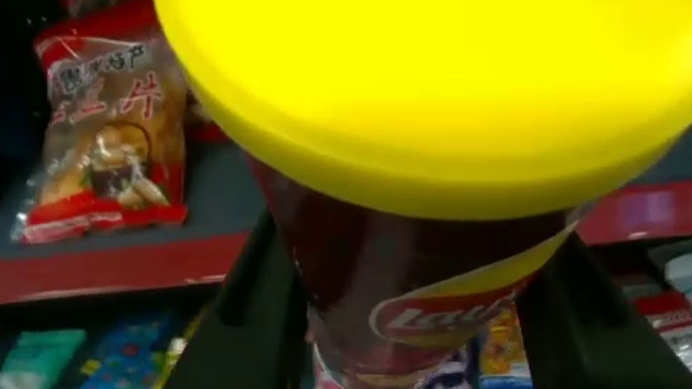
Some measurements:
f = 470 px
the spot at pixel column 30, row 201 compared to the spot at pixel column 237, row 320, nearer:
The spot at pixel column 237, row 320.
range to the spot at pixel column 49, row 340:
902 mm.
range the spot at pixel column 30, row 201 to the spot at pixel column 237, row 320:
524 mm.
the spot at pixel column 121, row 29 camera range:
516 mm.
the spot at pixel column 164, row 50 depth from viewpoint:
493 mm.
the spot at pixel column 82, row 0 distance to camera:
583 mm.
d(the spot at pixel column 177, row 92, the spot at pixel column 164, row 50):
43 mm.
